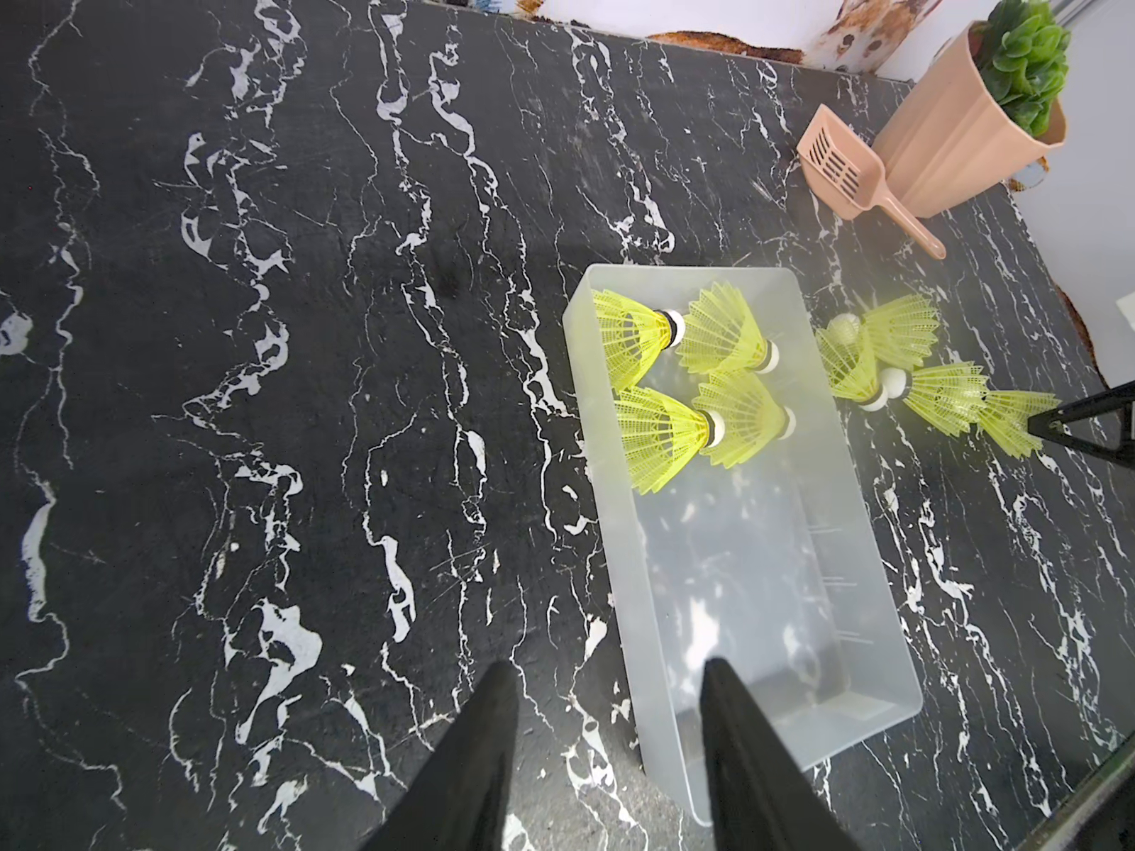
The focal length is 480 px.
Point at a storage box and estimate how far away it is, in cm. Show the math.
Position in the image: (743, 574)
Opposite edges: (606, 558), (858, 484)
Span in pixels = √((858 - 606)² + (558 - 484)²) = 263 px
Actual span ≈ 18.1 cm
Depth = focal length × actual span / span in pixels = 480 × 18.1 / 263 = 33.0 cm
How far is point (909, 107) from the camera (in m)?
0.483
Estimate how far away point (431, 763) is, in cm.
6.9
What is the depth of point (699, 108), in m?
0.457
